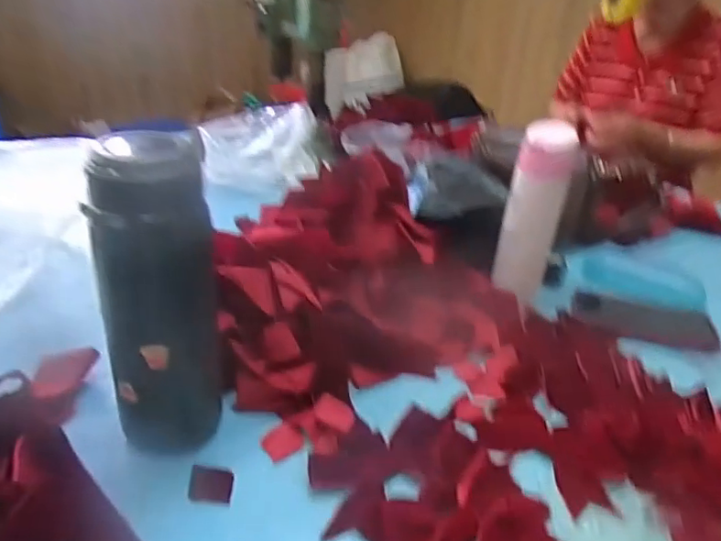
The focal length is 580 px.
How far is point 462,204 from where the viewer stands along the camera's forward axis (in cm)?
72.1

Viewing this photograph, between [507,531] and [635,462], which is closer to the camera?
[507,531]

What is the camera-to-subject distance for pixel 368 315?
580 millimetres

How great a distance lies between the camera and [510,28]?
2.391 meters

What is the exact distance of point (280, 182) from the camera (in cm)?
94.9

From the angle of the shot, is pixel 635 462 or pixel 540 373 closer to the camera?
pixel 635 462

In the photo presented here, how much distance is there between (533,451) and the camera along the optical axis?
51.2 cm

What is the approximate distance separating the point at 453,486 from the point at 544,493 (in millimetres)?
83

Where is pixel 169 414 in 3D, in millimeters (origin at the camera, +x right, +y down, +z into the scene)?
(-145, 109, 442)

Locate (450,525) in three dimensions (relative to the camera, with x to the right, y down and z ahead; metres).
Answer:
(0.066, 0.188, 0.425)

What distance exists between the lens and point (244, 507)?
441mm

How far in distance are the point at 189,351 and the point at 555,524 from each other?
0.309 meters

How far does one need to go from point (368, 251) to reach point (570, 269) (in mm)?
321

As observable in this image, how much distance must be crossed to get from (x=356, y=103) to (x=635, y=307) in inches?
27.81

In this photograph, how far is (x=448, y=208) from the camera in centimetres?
70.2

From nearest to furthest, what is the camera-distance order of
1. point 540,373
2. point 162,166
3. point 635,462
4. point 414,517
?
point 162,166
point 414,517
point 635,462
point 540,373

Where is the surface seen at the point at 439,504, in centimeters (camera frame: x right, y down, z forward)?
(6.0, 17.8, 44.0)

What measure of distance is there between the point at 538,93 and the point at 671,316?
1.931 m

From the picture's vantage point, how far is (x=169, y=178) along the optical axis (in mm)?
386

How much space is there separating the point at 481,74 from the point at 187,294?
2.469m

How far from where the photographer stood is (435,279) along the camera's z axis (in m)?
0.657

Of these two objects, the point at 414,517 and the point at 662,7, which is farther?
the point at 662,7

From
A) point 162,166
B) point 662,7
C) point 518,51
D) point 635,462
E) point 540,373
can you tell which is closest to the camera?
point 162,166
